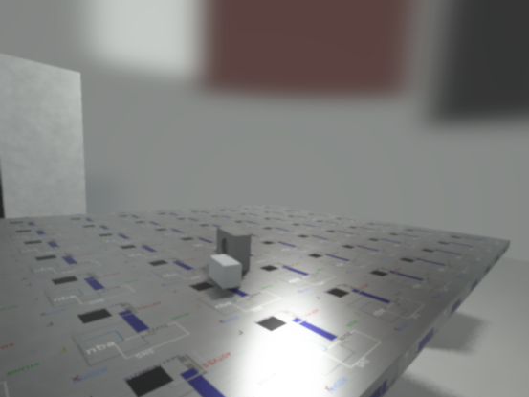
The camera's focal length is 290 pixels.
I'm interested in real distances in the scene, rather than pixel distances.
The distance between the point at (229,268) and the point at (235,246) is 8.5 cm.
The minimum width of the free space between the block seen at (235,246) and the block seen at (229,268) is 2.0 cm.
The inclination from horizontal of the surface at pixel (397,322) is 0°.
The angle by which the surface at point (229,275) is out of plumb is 0°.
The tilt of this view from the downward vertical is 85°.
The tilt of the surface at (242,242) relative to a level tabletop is 90°.
